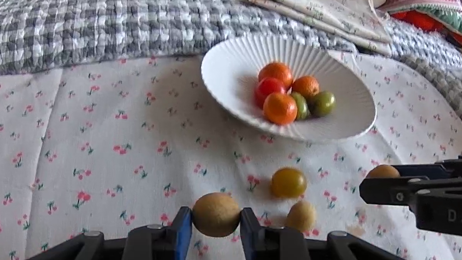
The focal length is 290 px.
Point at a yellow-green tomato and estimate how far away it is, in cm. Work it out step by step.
Position in the image: (289, 182)
Endpoints: (271, 182), (307, 182)
Span in pixels = 307 − 271 = 36 px
True span ≈ 3.2 cm
Distance = focal length × true span ÷ span in pixels = 290 × 3.2 ÷ 36 = 25.8 cm
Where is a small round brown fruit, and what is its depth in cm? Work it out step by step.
Position in the image: (215, 211)
Endpoints: (216, 192), (216, 237)
Span in pixels = 237 − 192 = 45 px
True span ≈ 2.3 cm
Distance = focal length × true span ÷ span in pixels = 290 × 2.3 ÷ 45 = 14.8 cm
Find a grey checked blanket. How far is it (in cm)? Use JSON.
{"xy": [105, 10], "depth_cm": 36.8}
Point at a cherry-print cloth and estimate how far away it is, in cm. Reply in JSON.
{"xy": [35, 161], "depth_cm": 24.5}
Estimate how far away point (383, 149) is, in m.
0.318
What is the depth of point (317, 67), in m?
0.379
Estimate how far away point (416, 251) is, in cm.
21.8
